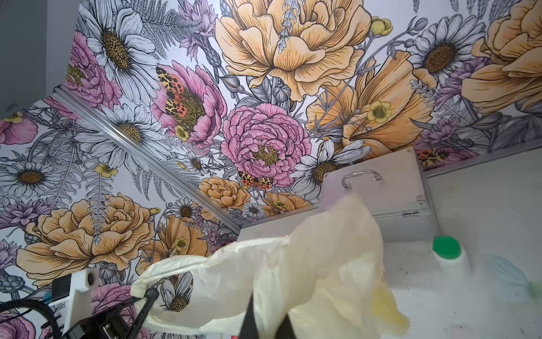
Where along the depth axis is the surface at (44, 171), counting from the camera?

I'd estimate 62.2cm.

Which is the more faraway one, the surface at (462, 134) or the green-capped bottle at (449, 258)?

The surface at (462, 134), by depth.

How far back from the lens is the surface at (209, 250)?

Its depth is about 97.8cm.

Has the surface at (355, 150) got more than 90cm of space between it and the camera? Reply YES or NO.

NO

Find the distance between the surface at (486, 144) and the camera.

Somewhere near 50.8cm.

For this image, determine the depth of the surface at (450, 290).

That's 40.4cm.

